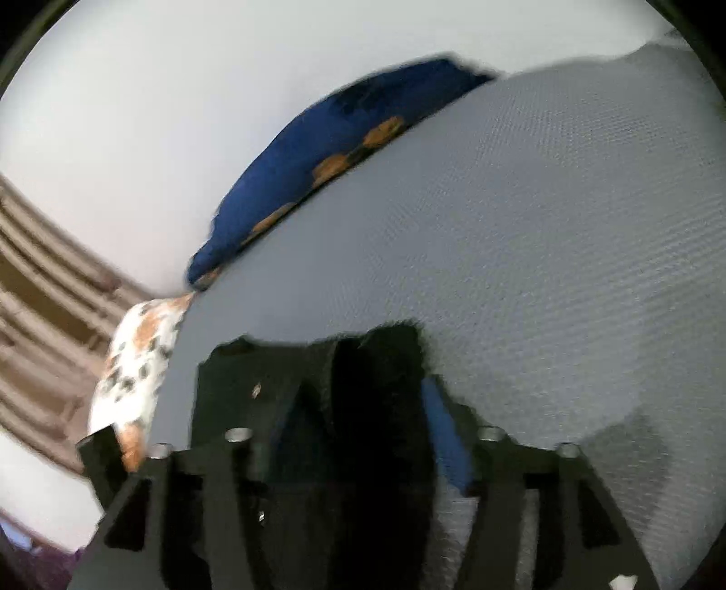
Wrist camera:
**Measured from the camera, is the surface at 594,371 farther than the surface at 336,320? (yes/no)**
No

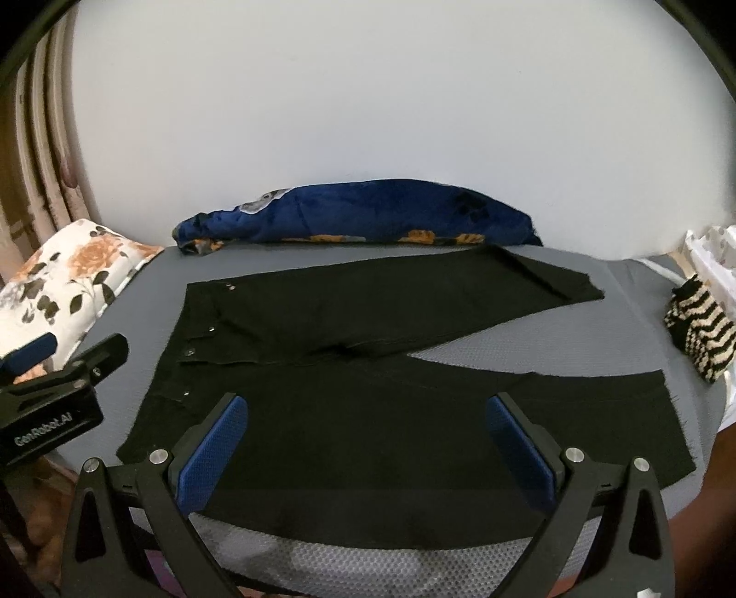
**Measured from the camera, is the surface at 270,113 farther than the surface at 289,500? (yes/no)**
Yes

